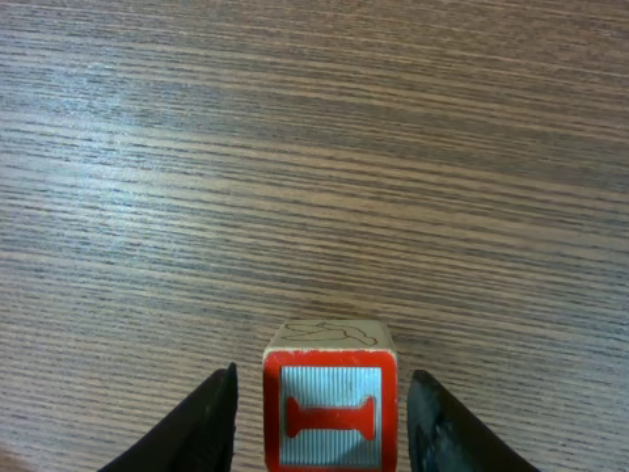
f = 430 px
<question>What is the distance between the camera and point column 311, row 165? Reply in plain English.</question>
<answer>It's 4.8 inches away.</answer>
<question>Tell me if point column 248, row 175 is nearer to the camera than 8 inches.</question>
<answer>Yes</answer>
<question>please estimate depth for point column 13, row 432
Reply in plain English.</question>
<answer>The depth is 5.2 inches.</answer>
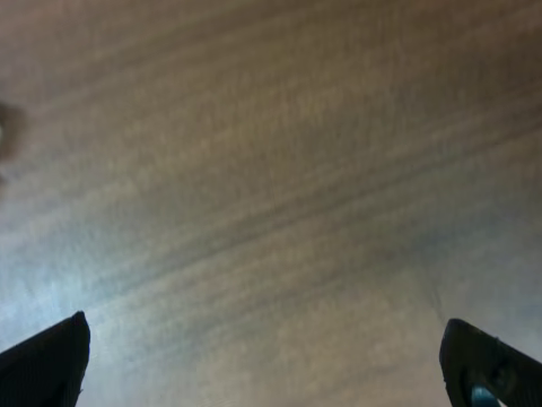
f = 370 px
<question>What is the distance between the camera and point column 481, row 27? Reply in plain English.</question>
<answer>It's 8.8 inches away.</answer>
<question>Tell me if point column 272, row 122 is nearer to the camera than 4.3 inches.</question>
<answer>No</answer>
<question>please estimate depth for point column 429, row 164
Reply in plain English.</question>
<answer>The depth is 8.6 inches.</answer>
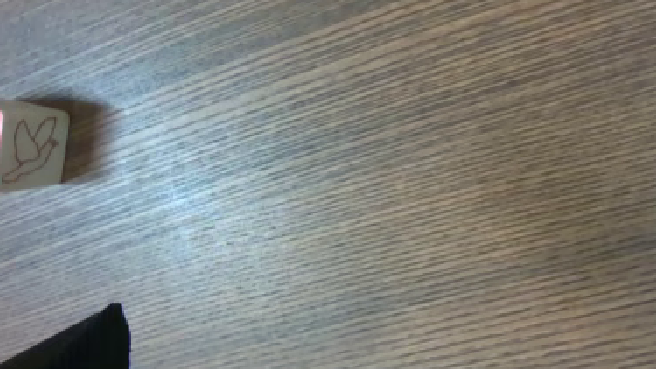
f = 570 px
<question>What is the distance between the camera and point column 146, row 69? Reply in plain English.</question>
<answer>It's 8.7 inches away.</answer>
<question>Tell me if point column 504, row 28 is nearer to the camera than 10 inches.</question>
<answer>Yes</answer>
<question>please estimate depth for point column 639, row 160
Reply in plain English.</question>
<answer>The depth is 6.6 inches.</answer>
